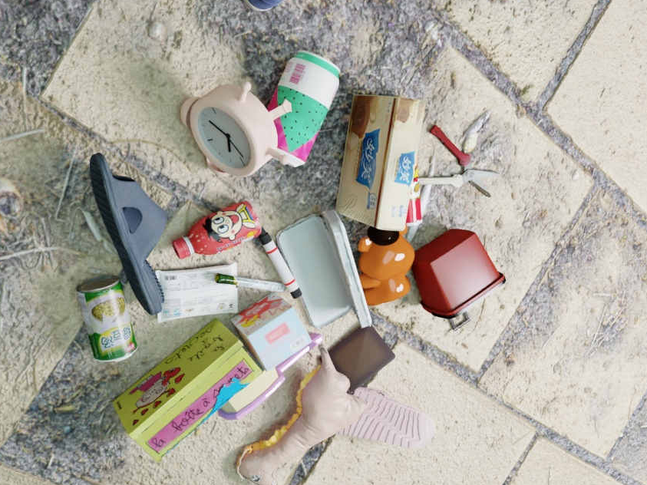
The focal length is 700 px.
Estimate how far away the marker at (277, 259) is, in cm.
119.1
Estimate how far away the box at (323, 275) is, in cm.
120.6
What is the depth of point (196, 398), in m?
1.092
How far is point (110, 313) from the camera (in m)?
1.043
